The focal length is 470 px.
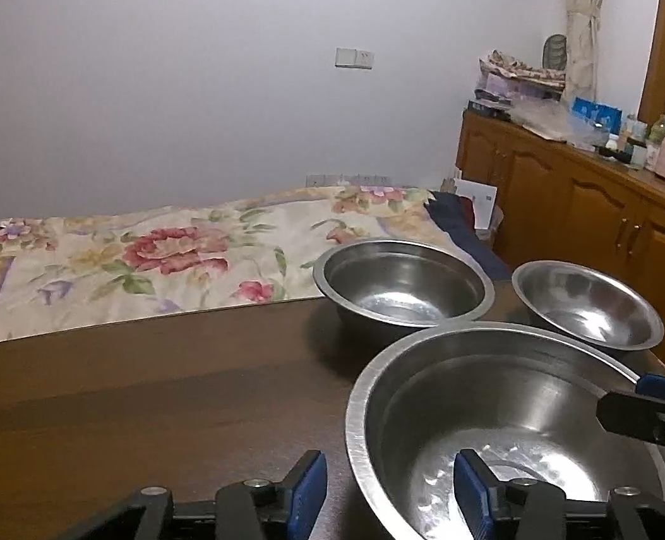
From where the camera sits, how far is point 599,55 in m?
1.759

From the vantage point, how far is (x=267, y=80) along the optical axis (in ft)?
6.364

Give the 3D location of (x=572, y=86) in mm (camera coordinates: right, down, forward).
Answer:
(1030, -874, 1805)

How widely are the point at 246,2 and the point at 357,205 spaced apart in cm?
113.6

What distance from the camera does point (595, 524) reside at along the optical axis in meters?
0.077

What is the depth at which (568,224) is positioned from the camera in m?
1.561

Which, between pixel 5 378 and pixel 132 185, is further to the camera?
pixel 132 185

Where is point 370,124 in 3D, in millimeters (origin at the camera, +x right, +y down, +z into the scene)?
(162, -694, 2156)

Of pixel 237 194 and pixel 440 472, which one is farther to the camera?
pixel 237 194

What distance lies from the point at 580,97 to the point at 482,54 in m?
0.550

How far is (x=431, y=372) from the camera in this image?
9.55 inches

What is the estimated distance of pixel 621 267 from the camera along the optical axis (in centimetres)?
131.3

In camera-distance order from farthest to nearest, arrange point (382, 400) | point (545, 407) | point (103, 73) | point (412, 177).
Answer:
1. point (412, 177)
2. point (103, 73)
3. point (545, 407)
4. point (382, 400)

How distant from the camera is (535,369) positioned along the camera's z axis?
0.819ft

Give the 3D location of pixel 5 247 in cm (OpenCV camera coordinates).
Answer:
(-87.8, -10.3, 103.0)

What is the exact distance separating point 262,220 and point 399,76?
1.217 meters

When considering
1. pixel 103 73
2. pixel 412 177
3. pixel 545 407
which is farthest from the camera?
pixel 412 177

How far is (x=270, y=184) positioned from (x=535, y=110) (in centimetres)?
122.0

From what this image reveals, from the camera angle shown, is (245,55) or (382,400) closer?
(382,400)

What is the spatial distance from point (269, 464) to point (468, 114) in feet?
7.364

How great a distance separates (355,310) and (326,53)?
1931mm

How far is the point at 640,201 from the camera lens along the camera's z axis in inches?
48.21

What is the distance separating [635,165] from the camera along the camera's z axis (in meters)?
1.469
